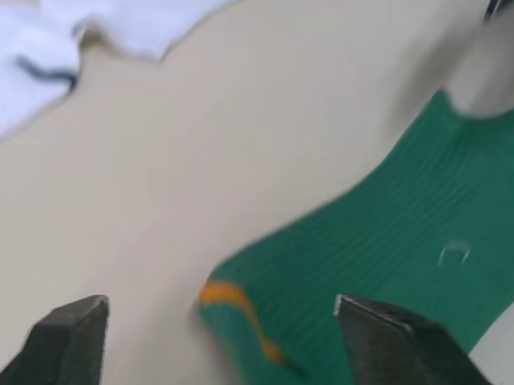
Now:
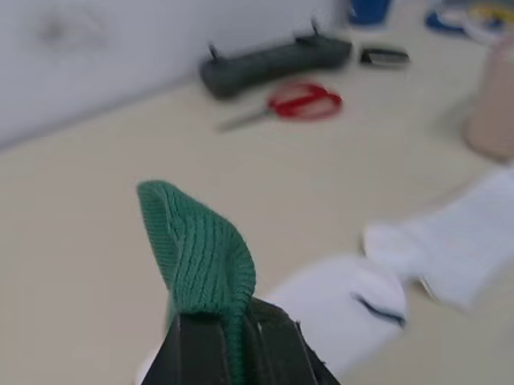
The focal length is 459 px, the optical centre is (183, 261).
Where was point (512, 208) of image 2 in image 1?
out of view
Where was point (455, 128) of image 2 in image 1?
out of view
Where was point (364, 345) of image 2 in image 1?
[20, 113]
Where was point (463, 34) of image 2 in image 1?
out of view
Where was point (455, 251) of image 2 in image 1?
[154, 4]
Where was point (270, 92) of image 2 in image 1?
out of view
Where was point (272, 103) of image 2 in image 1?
out of view
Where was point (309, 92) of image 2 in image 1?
out of view
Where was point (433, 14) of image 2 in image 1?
out of view
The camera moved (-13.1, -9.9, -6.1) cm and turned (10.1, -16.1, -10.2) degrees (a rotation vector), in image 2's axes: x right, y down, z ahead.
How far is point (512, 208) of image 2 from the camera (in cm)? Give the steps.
Same point in image 1: out of view, so can't triangulate
Estimated depth ≈ 40.2 cm
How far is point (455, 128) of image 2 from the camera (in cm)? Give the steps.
Same point in image 1: out of view, so can't triangulate
Estimated depth ≈ 51.5 cm
